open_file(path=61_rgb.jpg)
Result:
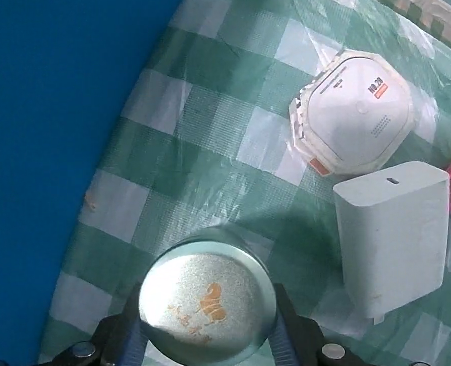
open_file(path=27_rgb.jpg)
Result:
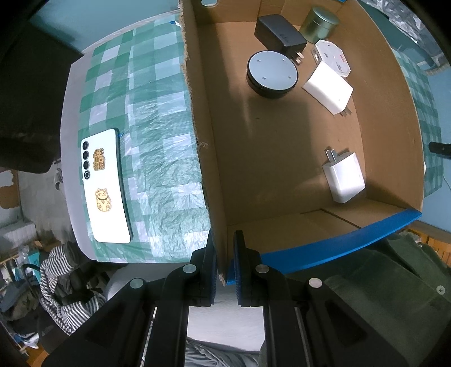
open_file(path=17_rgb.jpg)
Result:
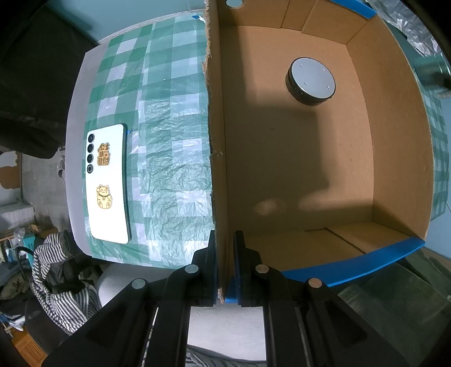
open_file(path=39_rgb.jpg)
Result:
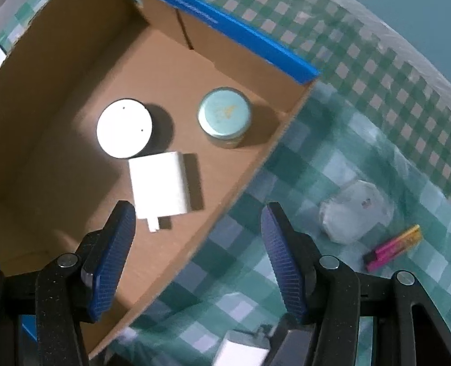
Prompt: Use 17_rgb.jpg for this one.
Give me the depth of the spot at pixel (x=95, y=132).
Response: 18.4 centimeters

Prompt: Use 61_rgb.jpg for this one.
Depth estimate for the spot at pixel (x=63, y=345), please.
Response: 14.6 centimeters

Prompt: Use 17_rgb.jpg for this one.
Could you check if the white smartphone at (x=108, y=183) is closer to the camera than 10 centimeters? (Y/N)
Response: N

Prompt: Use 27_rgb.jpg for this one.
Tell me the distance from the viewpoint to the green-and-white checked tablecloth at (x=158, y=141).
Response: 19.5 centimeters

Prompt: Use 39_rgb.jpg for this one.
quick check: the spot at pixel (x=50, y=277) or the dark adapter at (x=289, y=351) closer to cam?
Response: The spot at pixel (x=50, y=277)

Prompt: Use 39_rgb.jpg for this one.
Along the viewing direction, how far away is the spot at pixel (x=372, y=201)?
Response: 24.8 centimeters

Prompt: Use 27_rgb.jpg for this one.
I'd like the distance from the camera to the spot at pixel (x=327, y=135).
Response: 18.9 centimeters

